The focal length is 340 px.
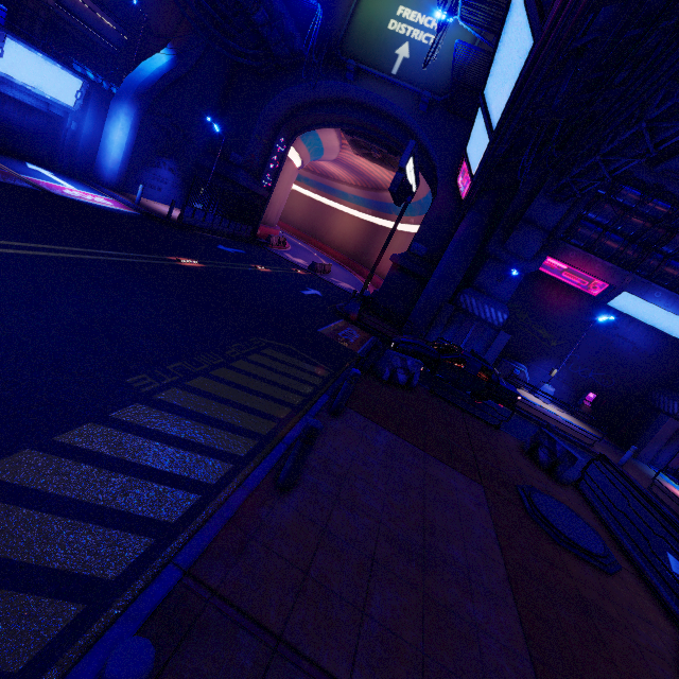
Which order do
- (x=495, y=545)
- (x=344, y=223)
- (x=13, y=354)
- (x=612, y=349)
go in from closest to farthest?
(x=13, y=354)
(x=495, y=545)
(x=612, y=349)
(x=344, y=223)

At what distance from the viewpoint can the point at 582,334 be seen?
2075 centimetres

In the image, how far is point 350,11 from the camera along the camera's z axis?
786 inches

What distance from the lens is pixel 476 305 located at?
19.6 m

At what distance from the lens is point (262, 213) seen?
29.1m

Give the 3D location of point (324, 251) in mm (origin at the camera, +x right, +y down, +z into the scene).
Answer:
(-2683, -15267, 59219)

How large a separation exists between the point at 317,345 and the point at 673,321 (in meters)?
21.5

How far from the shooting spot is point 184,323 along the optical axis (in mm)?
8336

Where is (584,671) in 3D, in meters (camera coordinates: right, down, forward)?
(3.01, 4.08, 4.18)

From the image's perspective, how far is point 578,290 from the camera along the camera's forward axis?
20.9 meters

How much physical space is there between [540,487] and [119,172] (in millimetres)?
24237

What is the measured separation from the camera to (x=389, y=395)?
32.2 feet

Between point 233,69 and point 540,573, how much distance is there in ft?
98.4

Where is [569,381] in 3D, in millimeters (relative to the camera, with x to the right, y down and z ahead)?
(14874, 2714, 21984)

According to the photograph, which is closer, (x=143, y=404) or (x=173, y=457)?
(x=173, y=457)

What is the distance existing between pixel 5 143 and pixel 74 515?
71.4 feet

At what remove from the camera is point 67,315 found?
6.34 metres

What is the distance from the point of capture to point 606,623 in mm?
5168

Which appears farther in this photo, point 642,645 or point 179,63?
point 179,63

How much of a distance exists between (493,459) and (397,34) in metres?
23.5

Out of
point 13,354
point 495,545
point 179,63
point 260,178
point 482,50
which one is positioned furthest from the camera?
point 260,178

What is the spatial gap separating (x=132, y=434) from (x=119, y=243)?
9.72 meters

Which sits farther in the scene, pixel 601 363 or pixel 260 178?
pixel 260 178
